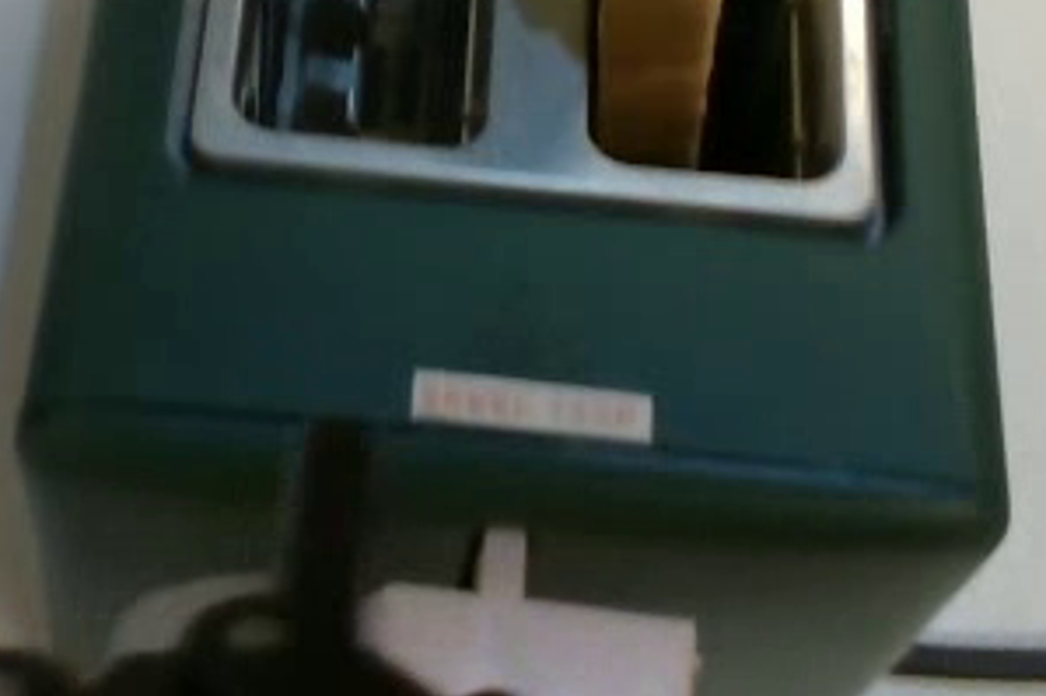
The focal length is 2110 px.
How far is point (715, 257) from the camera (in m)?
0.27
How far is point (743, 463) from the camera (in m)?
0.26
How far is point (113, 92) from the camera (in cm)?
27.8
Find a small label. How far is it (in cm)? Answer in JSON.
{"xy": [442, 396], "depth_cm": 25.9}
